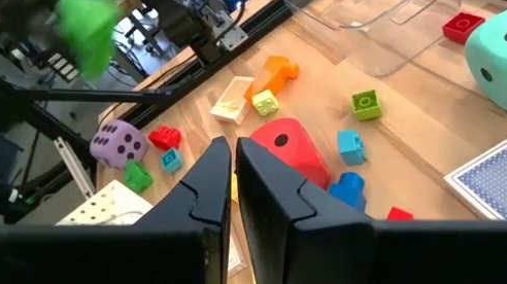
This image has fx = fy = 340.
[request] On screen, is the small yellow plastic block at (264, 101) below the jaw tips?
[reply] No
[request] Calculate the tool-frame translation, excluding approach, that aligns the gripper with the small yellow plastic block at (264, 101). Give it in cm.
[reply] Right 8.1 cm and down 13.5 cm
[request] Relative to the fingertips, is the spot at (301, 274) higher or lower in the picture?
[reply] Lower
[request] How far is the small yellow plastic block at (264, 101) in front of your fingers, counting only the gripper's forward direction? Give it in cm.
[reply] Around 40.8 cm
